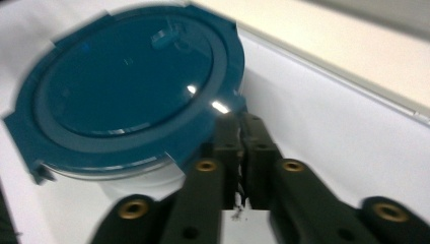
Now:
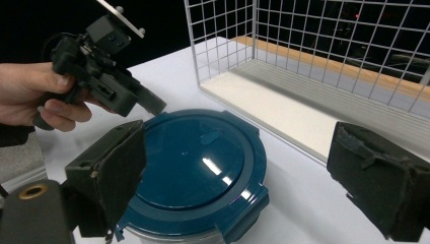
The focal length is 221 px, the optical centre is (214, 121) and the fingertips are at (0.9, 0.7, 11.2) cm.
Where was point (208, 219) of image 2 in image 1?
[158, 145]
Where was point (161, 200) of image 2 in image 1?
[92, 126]
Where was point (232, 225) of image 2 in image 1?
[193, 150]
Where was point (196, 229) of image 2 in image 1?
[141, 159]
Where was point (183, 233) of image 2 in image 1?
[122, 166]
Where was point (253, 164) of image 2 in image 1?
[225, 66]
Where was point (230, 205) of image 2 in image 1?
[191, 124]
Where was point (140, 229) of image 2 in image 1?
[62, 166]
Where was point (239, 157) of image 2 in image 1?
[207, 59]
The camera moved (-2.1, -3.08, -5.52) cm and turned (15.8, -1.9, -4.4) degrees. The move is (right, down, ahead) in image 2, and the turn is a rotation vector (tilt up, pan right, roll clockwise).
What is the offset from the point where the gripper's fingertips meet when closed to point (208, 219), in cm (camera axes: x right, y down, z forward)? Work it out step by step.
Same point in image 1: (158, 145)
Lens distortion: small
With the camera's turn undone = (158, 145) rotated by (-15.8, 1.9, 4.4) degrees = (158, 205)
Disparity in x = 158 − 208 = -50 px
Pixels from centre = 158 − 214 = -56 px
Depth = (focal length × move right − pixels from centre × move ahead) ÷ disparity = (221 × (-2.1) − (-56) × (-5.52)) ÷ (-50) = (-464.1 − 309.12) ÷ (-50) = -773.22 ÷ (-50) = 15.5 cm
Right of the camera = (x − centre x) × depth ÷ focal length = (208 − 214) × 15.5 ÷ 221 = -0.4 cm
Down from the camera = (y − centre y) × depth ÷ focal length = (219 − 121) × 15.5 ÷ 221 = 6.9 cm
From the fingertips = (right, down, depth) − fingertips = (-0.4, 6.9, 15.5) − (0.9, 0.7, 11.2) = (-1.3, 6.2, 4.3) cm
Between the fingers? no
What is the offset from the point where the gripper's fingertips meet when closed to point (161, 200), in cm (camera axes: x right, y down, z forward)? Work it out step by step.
Same point in image 1: (92, 126)
Lens distortion: small
With the camera's turn undone = (92, 126) rotated by (-15.8, 1.9, 4.4) degrees = (94, 179)
Disparity in x = 94 − 161 = -67 px
Pixels from centre = 94 − 214 = -120 px
Depth = (focal length × move right − pixels from centre × move ahead) ÷ disparity = (221 × (-2.1) − (-120) × (-5.52)) ÷ (-67) = (-464.1 − 662.4) ÷ (-67) = -1126.5 ÷ (-67) = 16.8 cm
Right of the camera = (x − centre x) × depth ÷ focal length = (161 − 214) × 16.8 ÷ 221 = -4.0 cm
Down from the camera = (y − centre y) × depth ÷ focal length = (200 − 121) × 16.8 ÷ 221 = 6.0 cm
From the fingertips = (right, down, depth) − fingertips = (-4.0, 6.0, 16.8) − (0.9, 0.7, 11.2) = (-4.9, 5.3, 5.6) cm
Between the fingers? no
